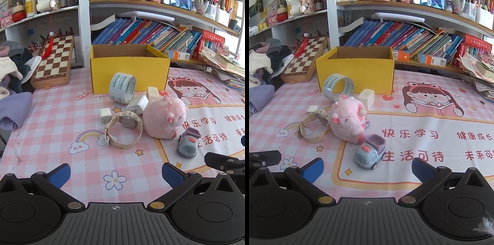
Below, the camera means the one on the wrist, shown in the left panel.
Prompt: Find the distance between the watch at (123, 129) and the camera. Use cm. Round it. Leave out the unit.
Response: 32

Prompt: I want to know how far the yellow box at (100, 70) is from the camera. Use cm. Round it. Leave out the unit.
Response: 37

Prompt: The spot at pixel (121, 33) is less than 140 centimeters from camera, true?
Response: Yes

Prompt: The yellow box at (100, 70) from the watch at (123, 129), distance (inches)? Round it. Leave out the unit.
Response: 7

